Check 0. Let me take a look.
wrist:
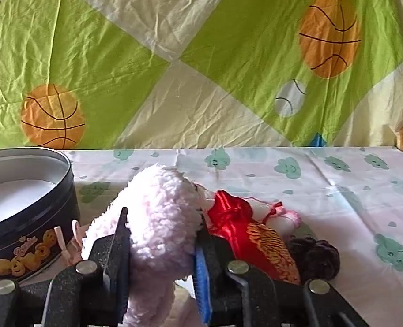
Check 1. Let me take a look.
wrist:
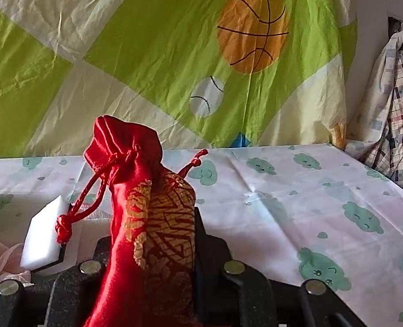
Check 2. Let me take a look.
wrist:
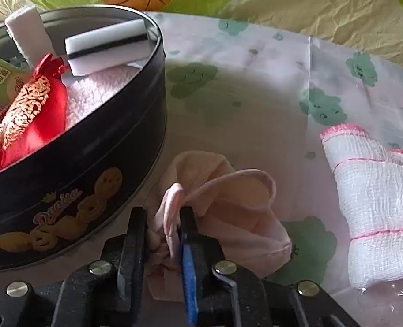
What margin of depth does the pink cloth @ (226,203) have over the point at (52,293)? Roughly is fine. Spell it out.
Sixty-two millimetres.
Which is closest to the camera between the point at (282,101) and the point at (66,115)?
The point at (66,115).
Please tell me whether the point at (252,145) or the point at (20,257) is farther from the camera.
The point at (252,145).
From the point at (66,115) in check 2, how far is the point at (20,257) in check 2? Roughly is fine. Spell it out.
Ninety-seven millimetres.
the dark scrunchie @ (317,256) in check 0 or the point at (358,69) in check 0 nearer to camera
The dark scrunchie @ (317,256) in check 0.
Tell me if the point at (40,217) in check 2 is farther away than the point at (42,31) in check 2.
No.
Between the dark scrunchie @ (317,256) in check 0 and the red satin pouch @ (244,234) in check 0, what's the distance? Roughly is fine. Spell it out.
Seventy-eight millimetres.
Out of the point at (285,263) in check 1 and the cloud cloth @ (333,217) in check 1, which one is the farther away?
The cloud cloth @ (333,217) in check 1.
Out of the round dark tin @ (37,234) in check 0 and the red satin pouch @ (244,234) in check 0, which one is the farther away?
The round dark tin.
